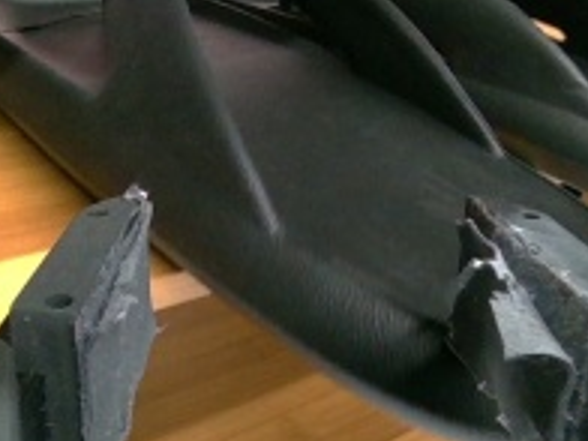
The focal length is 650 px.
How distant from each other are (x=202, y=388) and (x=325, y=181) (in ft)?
0.767

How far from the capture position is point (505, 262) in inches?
3.65

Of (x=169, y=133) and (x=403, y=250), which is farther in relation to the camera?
(x=169, y=133)

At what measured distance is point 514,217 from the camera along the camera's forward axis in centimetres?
9.9

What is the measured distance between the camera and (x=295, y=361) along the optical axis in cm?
39.5

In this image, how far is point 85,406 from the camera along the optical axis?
0.072 metres

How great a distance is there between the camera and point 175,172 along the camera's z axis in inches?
5.93

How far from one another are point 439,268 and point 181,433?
0.244 m

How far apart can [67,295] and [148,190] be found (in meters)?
0.082

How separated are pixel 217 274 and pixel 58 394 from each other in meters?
0.062

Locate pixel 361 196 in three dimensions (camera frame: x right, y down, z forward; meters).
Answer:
(0.016, -0.006, 0.158)

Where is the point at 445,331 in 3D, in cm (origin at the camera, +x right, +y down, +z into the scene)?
(2.4, 1.8, 10.8)

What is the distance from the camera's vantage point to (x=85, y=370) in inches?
2.81

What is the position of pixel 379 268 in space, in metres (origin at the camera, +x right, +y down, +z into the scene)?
(0.016, 0.009, 0.124)

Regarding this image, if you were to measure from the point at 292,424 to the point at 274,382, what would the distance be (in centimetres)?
3.0

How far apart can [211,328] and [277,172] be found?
25.9 cm

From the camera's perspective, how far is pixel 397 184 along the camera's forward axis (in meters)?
0.166

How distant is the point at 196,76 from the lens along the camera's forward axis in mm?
160

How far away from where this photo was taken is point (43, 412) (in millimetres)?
72

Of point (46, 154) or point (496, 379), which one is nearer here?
point (496, 379)

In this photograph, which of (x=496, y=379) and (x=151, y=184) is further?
(x=151, y=184)

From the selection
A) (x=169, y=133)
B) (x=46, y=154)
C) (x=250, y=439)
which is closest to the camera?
(x=169, y=133)

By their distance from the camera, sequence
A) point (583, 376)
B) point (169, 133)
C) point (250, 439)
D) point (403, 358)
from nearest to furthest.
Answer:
point (583, 376) → point (403, 358) → point (169, 133) → point (250, 439)
